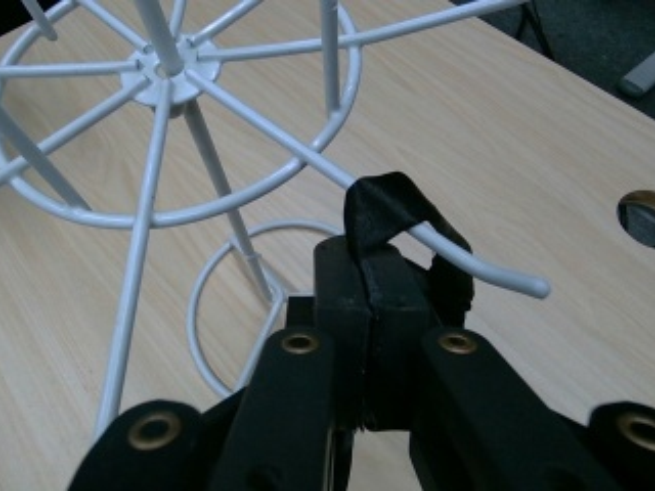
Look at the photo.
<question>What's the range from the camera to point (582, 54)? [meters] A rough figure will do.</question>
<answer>1.33 m</answer>
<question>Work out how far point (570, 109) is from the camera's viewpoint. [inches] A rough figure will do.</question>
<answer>15 in</answer>
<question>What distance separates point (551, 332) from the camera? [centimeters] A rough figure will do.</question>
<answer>29 cm</answer>
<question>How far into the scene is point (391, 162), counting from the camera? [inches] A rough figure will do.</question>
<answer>14 in</answer>
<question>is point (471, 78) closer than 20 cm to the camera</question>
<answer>No</answer>
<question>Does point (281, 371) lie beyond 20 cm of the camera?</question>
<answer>No</answer>
